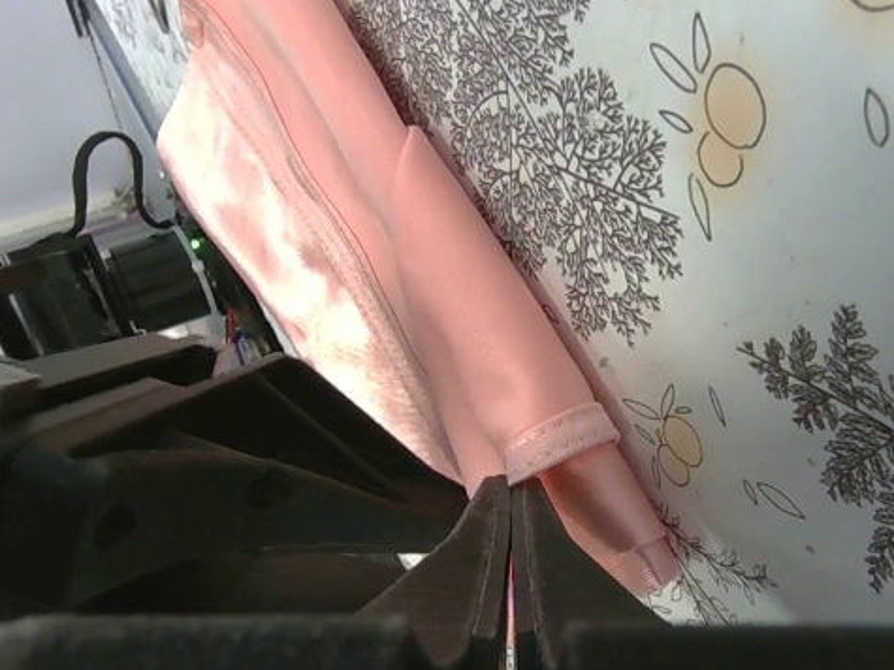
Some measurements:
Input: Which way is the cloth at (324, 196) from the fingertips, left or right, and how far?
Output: Left: 5.7cm
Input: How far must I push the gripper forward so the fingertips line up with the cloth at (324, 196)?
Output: 10.4cm
